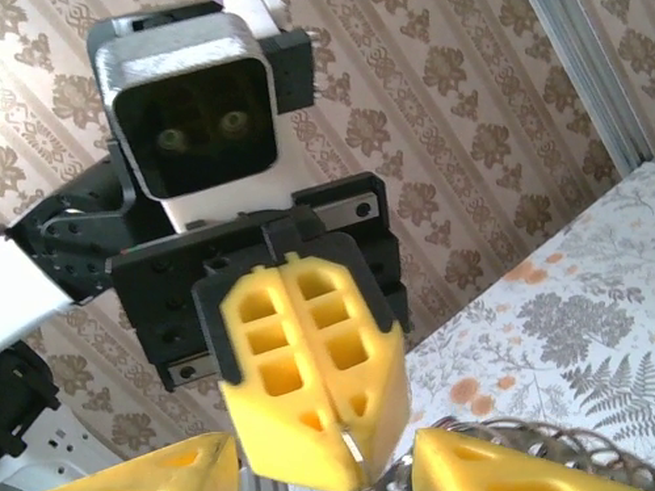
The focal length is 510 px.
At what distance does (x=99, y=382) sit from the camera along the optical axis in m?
0.756

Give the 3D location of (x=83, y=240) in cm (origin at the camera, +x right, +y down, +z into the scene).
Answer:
(-12.2, -0.2, 25.3)

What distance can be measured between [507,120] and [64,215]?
0.691m

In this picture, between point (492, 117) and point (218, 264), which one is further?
point (492, 117)

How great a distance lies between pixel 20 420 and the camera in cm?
41.1

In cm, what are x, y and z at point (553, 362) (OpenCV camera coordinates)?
(25.7, 13.4, 58.3)

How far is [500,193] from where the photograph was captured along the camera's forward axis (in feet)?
2.669

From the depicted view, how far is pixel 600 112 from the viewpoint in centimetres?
79.6

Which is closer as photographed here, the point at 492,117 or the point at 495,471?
the point at 495,471

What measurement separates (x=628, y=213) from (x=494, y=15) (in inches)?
13.27

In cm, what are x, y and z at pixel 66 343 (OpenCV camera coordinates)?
(-38.1, 14.3, 73.3)

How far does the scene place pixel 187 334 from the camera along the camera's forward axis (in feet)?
0.595

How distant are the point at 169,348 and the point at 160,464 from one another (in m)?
0.112

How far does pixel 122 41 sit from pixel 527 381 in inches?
22.53

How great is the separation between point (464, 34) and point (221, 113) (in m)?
0.696

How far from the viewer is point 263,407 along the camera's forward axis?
12.6cm

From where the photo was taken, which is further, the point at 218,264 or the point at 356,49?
the point at 356,49

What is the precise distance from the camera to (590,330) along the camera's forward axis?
23.06 inches

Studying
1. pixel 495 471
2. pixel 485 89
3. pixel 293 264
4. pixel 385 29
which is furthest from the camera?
pixel 485 89

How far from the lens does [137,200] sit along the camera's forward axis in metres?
0.249

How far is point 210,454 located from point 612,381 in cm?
54.3

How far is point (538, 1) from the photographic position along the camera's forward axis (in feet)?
2.426

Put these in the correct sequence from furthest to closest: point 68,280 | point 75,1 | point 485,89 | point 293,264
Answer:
point 485,89 → point 75,1 → point 68,280 → point 293,264
